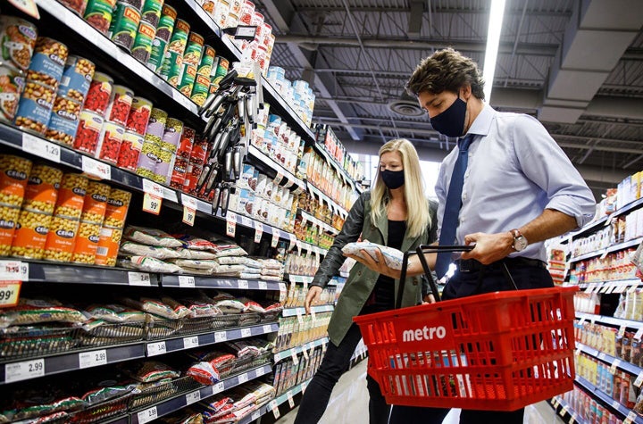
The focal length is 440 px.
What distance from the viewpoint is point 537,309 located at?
3.49 feet

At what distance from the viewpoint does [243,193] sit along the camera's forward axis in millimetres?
2697

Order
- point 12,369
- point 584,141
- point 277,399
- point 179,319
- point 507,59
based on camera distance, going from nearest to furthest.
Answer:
1. point 12,369
2. point 179,319
3. point 277,399
4. point 507,59
5. point 584,141

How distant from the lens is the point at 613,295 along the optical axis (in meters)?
4.75

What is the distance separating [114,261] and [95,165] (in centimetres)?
40

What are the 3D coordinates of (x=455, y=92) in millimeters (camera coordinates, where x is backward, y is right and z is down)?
(-1589, 488, -434)

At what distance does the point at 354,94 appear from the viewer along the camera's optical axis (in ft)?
42.2

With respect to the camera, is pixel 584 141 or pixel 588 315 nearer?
pixel 588 315

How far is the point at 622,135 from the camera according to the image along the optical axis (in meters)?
12.0

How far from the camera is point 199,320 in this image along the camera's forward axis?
2.34m

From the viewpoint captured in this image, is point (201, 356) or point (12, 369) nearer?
point (12, 369)

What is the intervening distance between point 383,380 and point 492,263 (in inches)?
20.5

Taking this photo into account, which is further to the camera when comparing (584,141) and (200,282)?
(584,141)

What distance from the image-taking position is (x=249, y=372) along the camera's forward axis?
2.84m

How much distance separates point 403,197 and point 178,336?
4.78 ft

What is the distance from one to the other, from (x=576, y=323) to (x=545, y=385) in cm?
516

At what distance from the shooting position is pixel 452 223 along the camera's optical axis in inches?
62.5

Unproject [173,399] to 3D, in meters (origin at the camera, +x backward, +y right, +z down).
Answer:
(-2.07, -0.70, 0.89)

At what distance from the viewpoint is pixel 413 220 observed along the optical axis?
2.44 metres

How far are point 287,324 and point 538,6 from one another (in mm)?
7215

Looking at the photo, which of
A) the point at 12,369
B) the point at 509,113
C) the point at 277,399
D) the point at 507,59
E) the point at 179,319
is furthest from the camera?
the point at 507,59

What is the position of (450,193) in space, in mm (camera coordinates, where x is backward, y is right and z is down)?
(-1612, 475, -69)

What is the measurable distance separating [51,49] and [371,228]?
5.64 feet
